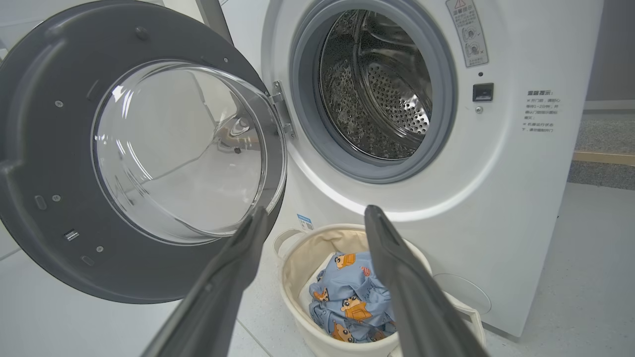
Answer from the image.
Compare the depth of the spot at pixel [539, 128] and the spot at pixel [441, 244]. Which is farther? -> The spot at pixel [441, 244].
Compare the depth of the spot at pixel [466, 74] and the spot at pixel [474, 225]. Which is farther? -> The spot at pixel [474, 225].
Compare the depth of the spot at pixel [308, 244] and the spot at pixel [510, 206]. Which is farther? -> The spot at pixel [308, 244].
